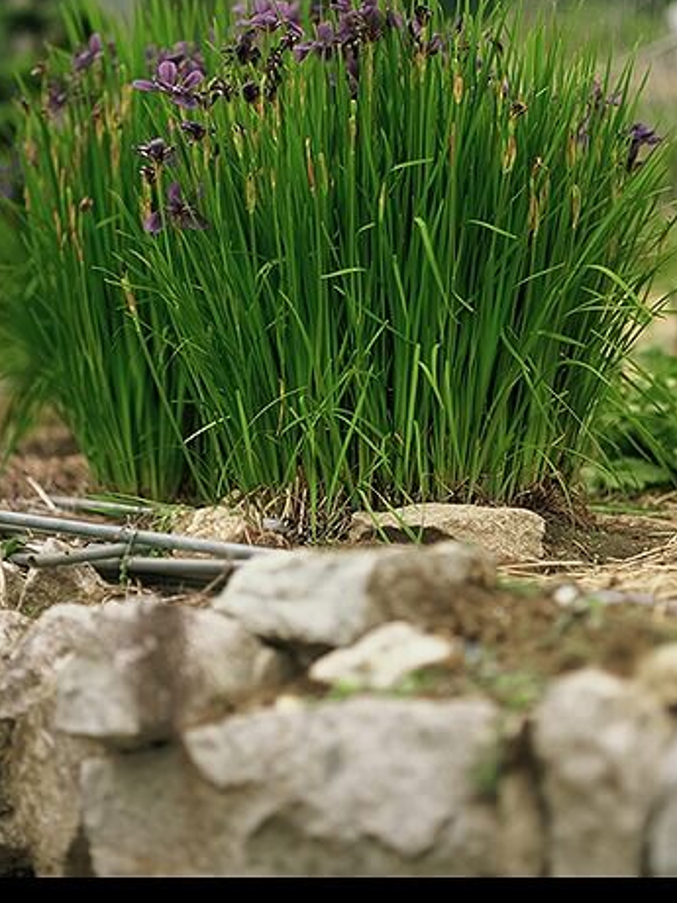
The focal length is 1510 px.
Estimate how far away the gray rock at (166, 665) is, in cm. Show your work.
Endpoints: (54, 673), (282, 673)
True span ≈ 34.7 cm
Span in the image = 282 - 54 = 228 px
Depth = focal length · true span / span in the image = 1510 · 34.7 / 228 = 229.8 cm
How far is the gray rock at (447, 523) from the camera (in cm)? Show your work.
Endpoints: (348, 524), (544, 536)
True span ≈ 36.6 cm
Span in the image = √((544 - 348)² + (536 - 524)²) = 196 px
Depth = focal length · true span / span in the image = 1510 · 36.6 / 196 = 282.0 cm
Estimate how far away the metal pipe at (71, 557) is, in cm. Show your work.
Endpoints: (11, 561), (132, 550)
True span ≈ 22.7 cm
Span in the image = √((132 - 11)² + (561 - 550)²) = 121 px
Depth = focal length · true span / span in the image = 1510 · 22.7 / 121 = 283.3 cm
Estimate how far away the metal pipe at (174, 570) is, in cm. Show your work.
Endpoints: (91, 564), (234, 570)
True span ≈ 25.8 cm
Span in the image = √((234 - 91)² + (570 - 564)²) = 143 px
Depth = focal length · true span / span in the image = 1510 · 25.8 / 143 = 272.4 cm
